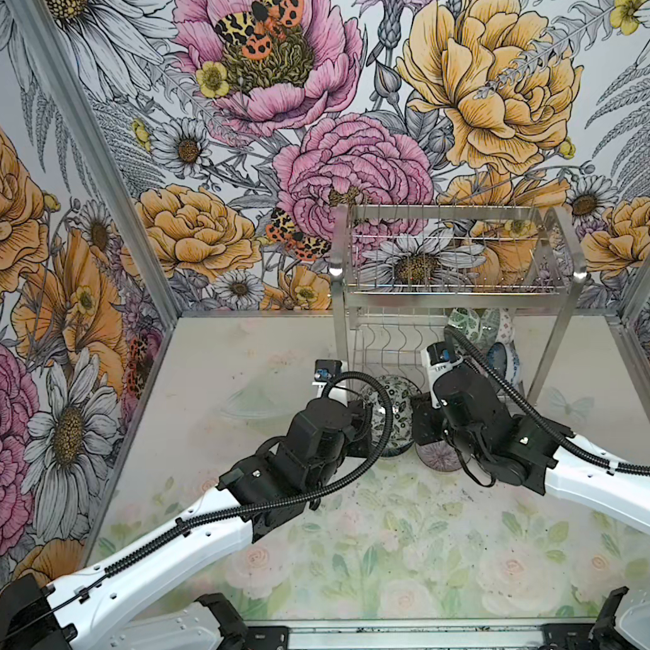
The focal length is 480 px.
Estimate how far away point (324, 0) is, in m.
0.76
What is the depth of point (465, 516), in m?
0.90
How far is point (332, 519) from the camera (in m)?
0.89
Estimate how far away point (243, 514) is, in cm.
50.8
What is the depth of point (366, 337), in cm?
114.4
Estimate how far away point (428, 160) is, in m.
0.96
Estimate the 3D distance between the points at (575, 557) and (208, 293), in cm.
101.1
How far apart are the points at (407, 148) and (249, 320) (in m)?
0.58
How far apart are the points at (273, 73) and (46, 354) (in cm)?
61.8
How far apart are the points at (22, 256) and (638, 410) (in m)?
1.21
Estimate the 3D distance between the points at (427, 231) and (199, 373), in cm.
61.5
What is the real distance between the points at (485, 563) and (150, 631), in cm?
54.0
